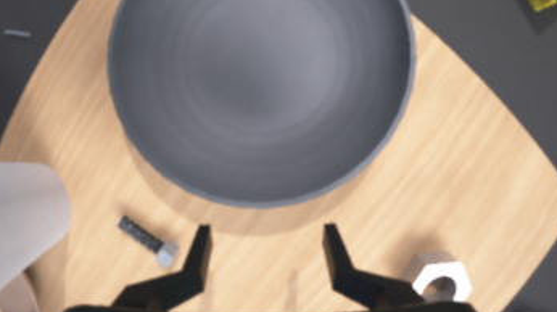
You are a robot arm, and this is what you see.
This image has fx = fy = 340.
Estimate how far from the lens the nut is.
Approximately 16.5 cm
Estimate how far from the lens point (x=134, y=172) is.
Approximately 19.3 cm
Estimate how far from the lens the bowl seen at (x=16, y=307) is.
Approximately 20.8 cm
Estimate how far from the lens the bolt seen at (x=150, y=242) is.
Approximately 18.4 cm
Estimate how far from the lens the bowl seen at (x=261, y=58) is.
Approximately 17.8 cm
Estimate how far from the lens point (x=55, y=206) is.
Approximately 17.9 cm
